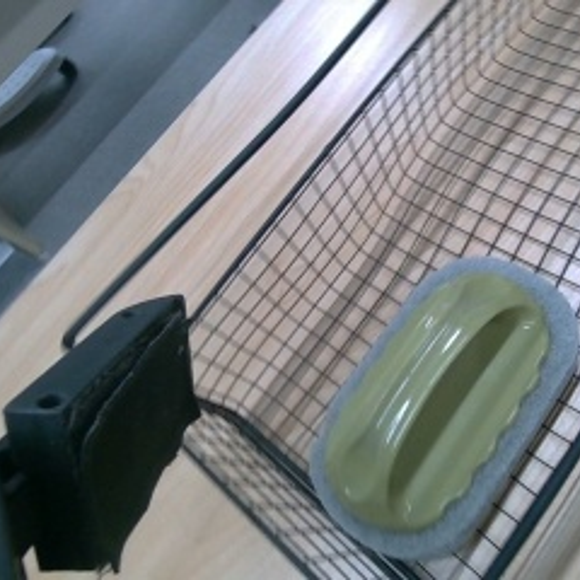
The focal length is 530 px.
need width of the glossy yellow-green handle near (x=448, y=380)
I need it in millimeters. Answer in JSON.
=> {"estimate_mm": 57}
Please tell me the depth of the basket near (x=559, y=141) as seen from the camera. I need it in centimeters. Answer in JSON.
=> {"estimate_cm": 27.9}
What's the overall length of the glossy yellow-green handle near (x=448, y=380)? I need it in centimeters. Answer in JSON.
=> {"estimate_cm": 11.0}
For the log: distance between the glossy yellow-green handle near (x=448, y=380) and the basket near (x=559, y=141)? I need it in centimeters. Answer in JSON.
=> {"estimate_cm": 15.9}
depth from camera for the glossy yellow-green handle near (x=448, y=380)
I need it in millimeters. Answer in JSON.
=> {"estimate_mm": 196}
